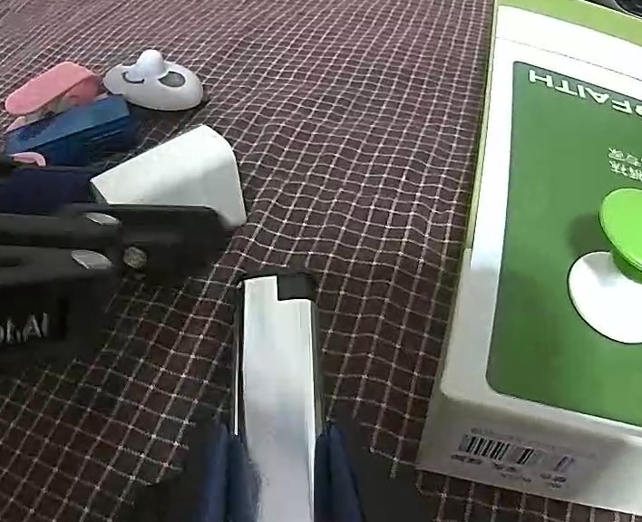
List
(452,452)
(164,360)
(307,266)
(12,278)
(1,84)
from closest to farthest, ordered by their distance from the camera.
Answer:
(12,278), (452,452), (164,360), (307,266), (1,84)

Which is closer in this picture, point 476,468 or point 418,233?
point 476,468

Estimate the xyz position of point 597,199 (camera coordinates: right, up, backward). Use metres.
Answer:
(0.099, 0.023, -0.182)

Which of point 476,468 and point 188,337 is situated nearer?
point 476,468

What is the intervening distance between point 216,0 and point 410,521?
0.326 metres

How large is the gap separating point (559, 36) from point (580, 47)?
0.013 metres

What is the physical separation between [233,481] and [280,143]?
5.37 inches

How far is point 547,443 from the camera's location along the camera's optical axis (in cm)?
9.6

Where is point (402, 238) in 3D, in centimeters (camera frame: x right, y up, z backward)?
(2.5, 0.7, -17.1)

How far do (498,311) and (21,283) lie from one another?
11.8 cm

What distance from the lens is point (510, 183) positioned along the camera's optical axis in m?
0.185

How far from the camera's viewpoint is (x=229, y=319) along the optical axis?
0.150m

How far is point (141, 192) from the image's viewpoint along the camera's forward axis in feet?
0.493

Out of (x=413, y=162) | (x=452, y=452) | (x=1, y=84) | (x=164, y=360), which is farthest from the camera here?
(x=1, y=84)

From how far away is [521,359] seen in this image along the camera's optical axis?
0.448ft

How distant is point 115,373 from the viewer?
0.137 metres

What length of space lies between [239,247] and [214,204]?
0.015m

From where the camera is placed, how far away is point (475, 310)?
4.33 inches

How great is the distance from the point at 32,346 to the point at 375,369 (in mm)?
83

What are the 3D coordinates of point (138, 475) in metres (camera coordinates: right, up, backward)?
(-0.042, -0.050, -0.118)

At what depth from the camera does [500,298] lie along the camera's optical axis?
0.150 m

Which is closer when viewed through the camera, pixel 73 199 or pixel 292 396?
pixel 292 396

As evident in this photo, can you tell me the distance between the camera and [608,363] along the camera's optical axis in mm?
136
